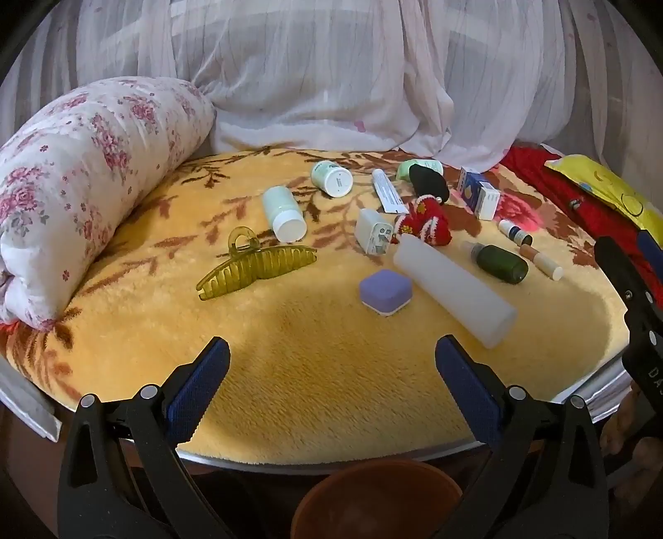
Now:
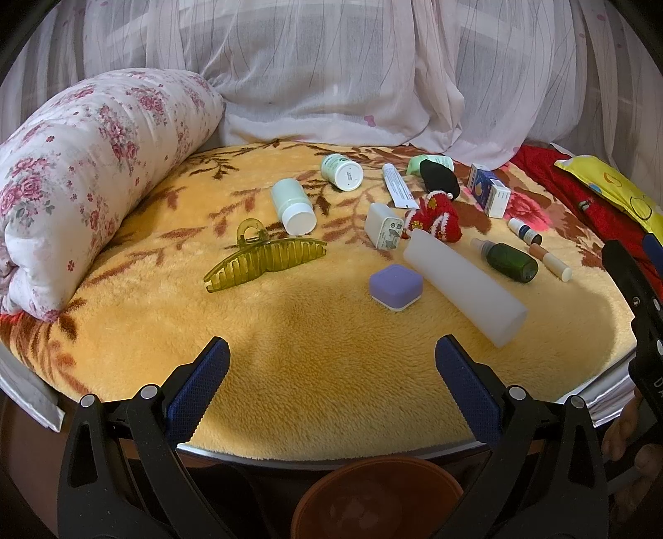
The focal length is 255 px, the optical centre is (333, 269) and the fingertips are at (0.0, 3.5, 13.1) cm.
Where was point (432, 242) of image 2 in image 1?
[421, 246]
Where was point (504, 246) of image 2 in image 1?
[494, 248]
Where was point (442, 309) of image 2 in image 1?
[432, 313]
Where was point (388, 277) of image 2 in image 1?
[378, 282]
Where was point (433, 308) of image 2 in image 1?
[423, 312]
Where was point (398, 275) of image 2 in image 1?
[388, 280]
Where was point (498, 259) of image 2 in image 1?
[488, 261]
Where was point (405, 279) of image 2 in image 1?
[395, 284]
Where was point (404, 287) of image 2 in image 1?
[394, 292]
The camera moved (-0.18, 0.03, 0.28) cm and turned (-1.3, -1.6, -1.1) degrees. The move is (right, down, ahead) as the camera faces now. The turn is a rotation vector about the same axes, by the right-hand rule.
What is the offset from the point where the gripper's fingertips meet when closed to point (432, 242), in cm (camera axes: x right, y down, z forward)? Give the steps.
Match in image 1: (421, 246)
Lens distortion: small
With the camera's turn undone = (421, 246) rotated by (1.3, 1.6, 1.1) degrees = (430, 242)
Parallax in x = 430 − 432 = -2 px, too small to triangulate
Depth by eye ≈ 18.8 cm
Right of the camera ≈ 7.7 cm
Down from the camera ≈ -2.1 cm
Offset = (right, down, depth) − fingertips = (7.7, -2.1, 18.8) − (0.0, 3.5, 13.1) = (7.7, -5.6, 5.7) cm
Between the fingers? no
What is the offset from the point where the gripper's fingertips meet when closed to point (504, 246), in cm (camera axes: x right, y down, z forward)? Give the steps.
Match in image 1: (494, 248)
Lens distortion: too large to triangulate
Depth by eye ≈ 21.3 cm
Right of the camera ≈ 17.1 cm
Down from the camera ≈ -2.3 cm
Offset = (right, down, depth) − fingertips = (17.1, -2.3, 21.3) − (0.0, 3.5, 13.1) = (17.1, -5.8, 8.2) cm
Between the fingers? no
